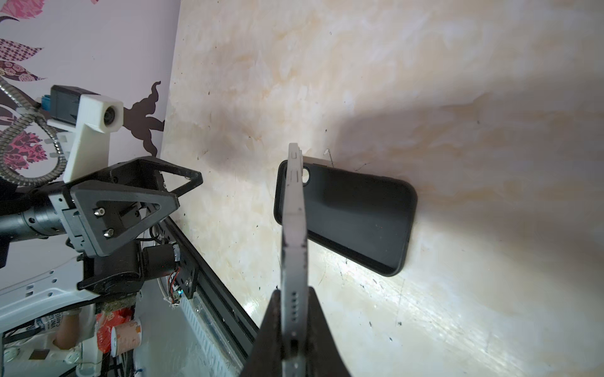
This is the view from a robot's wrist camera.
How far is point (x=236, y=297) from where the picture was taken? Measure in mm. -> Point (x=236, y=297) sits about 322 mm away.
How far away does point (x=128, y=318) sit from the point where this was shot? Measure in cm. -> Point (x=128, y=318) sits about 71.4 cm away.
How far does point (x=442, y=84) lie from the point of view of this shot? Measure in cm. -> About 15.7 cm.
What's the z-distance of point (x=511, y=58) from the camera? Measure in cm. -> Its depth is about 13.2 cm.
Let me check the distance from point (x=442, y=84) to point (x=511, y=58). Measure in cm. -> Roughly 3.6 cm.
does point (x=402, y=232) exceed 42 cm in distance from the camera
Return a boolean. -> false
